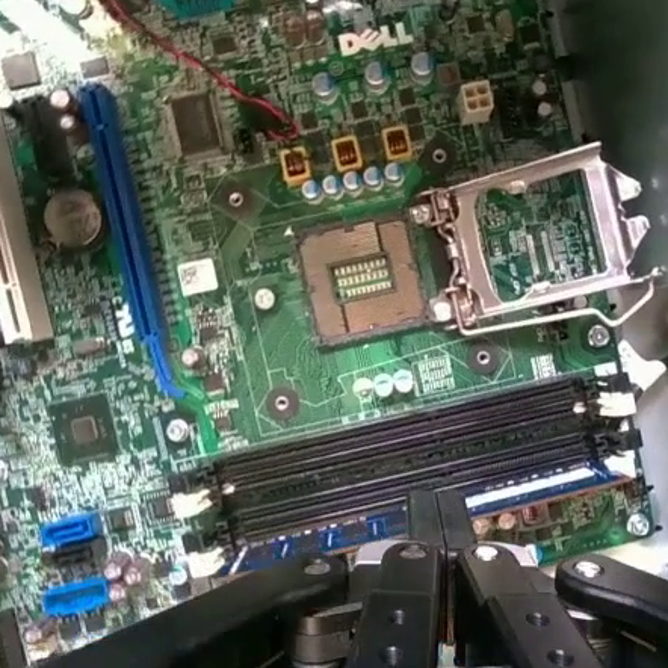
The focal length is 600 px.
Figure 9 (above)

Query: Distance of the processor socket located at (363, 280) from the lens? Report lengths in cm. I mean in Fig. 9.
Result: Approx. 21.7 cm.
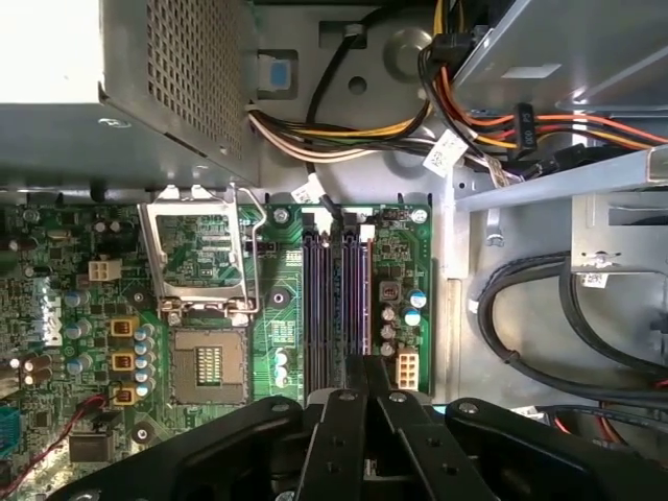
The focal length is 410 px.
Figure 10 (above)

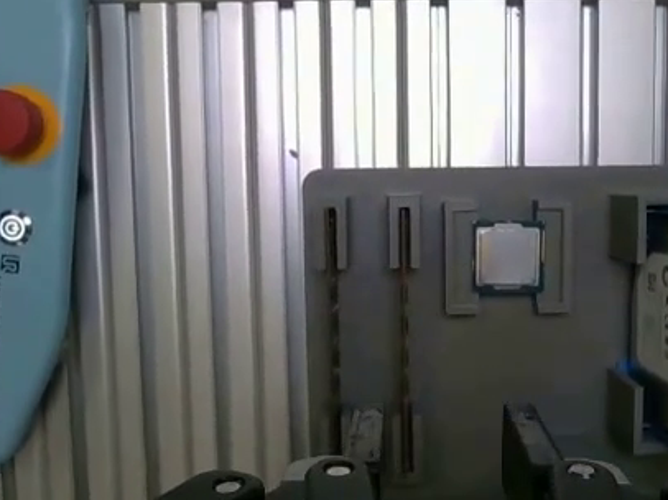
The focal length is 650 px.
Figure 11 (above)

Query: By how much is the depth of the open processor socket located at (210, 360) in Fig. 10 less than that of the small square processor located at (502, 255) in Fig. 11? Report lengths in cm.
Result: 10.9 cm.
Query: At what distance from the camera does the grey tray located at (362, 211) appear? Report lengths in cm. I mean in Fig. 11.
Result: Approx. 33.6 cm.
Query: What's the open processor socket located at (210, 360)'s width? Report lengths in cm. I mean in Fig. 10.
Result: Approx. 3.9 cm.
